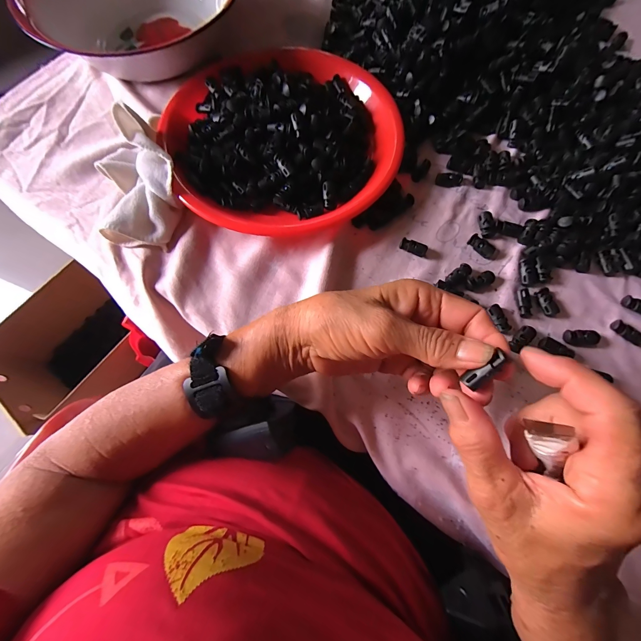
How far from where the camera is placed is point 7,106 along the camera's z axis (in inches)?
13.90

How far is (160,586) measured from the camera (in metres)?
0.144

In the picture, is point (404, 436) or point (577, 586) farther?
point (404, 436)

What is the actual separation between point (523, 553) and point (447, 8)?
19.79 inches

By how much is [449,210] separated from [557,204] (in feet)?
0.375

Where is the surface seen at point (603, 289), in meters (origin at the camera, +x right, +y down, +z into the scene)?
(0.282, -0.031, 0.301)

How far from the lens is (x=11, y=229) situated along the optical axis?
3.562 feet

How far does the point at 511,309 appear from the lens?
29.6 cm

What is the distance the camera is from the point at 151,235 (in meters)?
0.299

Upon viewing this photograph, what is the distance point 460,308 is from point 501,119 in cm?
30.4

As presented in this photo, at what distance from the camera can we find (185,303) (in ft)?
0.967

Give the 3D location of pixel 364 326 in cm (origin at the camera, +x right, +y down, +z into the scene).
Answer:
(2.6, 0.3, 17.7)

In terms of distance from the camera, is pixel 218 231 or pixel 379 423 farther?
pixel 218 231

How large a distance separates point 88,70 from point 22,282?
1.214m

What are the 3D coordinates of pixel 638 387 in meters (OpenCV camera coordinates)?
(0.290, 0.061, 0.276)

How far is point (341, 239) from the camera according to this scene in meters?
0.312

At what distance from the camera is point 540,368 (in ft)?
0.503

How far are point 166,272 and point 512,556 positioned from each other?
13.48 inches

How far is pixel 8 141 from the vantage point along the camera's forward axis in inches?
13.76

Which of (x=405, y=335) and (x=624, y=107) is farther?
(x=624, y=107)

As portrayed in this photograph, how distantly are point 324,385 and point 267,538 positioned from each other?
0.115m

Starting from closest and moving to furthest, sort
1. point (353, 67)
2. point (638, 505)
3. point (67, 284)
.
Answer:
point (638, 505) < point (353, 67) < point (67, 284)

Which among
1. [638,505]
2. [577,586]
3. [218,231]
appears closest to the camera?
[638,505]
